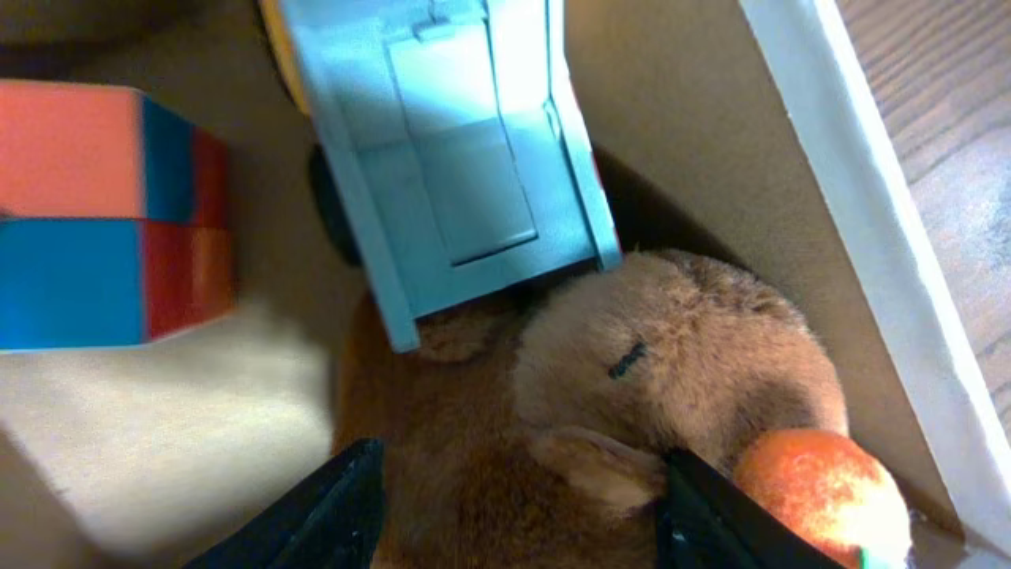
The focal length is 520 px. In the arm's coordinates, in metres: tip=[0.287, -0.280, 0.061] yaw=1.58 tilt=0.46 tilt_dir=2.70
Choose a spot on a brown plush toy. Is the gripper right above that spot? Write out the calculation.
Brown plush toy: pixel (528, 418)
Where the gripper would land: (503, 467)
Gap right in the image ≈ 0.003 m
Gap up in the image ≈ 0.011 m
Image right, in the arm's axes = (cos(yaw), sin(yaw)) = (cos(1.58), sin(1.58)) = (-0.009, 1.000)
Image up, in the arm's axes = (-sin(yaw), cos(yaw)) = (-1.000, -0.009)
Move = gap right * image right + gap up * image up = 0.003 * (-0.009, 1.000) + 0.011 * (-1.000, -0.009) = (-0.011, 0.003) m
Target = tip + move = (0.287, -0.280) + (-0.011, 0.003) = (0.276, -0.277) m
Length of the move = sqrt((-0.011)^2 + 0.003^2) = 0.011 m
Lined up (within 0.02 m)? 0.011 < 0.02, so yes
